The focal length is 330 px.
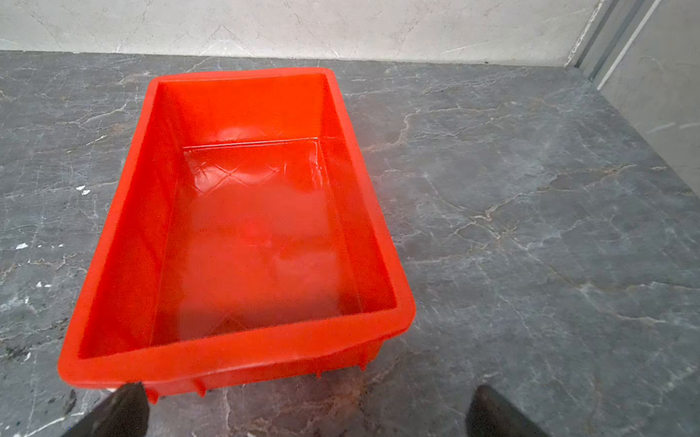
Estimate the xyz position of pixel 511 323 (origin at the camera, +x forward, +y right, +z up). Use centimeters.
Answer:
(20.8, 9.2, -5.7)

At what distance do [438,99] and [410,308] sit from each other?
272 millimetres

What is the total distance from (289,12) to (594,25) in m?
0.336

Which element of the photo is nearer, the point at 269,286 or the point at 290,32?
the point at 269,286

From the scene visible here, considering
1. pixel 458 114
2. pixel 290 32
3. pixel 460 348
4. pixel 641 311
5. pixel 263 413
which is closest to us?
pixel 263 413

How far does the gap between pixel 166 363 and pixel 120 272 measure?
57 mm

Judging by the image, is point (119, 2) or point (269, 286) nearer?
point (269, 286)

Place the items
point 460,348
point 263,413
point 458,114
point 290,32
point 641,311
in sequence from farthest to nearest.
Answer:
point 290,32
point 458,114
point 641,311
point 460,348
point 263,413

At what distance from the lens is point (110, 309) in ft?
0.438

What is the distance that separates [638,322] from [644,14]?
318 mm

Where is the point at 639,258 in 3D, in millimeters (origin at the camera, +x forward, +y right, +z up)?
(248, 190, -24)

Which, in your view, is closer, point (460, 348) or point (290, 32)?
point (460, 348)

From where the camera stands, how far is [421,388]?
179mm

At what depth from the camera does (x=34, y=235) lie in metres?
0.205

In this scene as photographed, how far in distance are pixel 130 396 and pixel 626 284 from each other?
276mm

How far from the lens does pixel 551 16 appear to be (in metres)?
0.389

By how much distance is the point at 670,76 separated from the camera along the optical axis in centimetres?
35.7

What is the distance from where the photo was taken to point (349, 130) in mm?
202

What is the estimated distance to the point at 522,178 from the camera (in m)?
0.289

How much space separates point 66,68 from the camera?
0.334 meters

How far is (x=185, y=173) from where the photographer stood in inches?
9.60

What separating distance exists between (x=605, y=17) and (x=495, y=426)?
456mm

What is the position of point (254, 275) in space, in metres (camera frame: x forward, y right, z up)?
(0.202, -0.061, -0.033)
